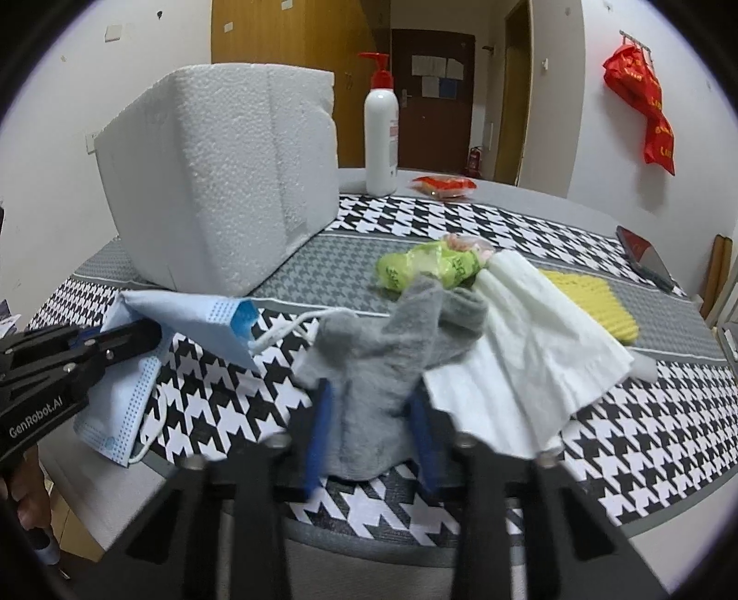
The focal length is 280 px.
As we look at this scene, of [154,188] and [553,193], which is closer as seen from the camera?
[154,188]

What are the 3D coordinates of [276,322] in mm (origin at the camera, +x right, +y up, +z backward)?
(-60, -5, -175)

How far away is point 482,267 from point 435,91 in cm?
377.7

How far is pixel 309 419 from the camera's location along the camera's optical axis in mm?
91

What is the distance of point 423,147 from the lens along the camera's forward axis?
10.529 feet

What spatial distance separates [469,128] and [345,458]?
390.4 centimetres

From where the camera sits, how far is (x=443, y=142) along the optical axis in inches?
121.95

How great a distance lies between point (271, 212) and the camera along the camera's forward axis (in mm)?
188

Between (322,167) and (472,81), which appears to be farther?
(472,81)

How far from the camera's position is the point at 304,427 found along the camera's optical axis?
3.39 inches

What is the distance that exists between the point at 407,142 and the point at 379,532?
12.915 feet

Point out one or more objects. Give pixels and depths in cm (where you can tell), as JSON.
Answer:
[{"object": "pump bottle", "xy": [381, 134], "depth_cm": 29.1}, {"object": "green packet", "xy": [425, 266]}, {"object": "grey sock", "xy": [383, 351], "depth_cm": 11.6}, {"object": "phone", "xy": [646, 254]}, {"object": "red packet", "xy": [443, 185], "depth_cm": 33.3}, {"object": "yellow cloth", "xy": [595, 305], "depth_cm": 15.8}]

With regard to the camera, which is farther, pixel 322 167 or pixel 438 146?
pixel 438 146

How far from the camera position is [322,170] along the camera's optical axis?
0.236m

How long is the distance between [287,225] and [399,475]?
190 mm

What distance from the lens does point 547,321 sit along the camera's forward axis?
0.411 ft

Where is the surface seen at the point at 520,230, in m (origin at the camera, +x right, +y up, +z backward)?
(0.173, 0.096, -0.281)

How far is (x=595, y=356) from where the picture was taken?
99mm
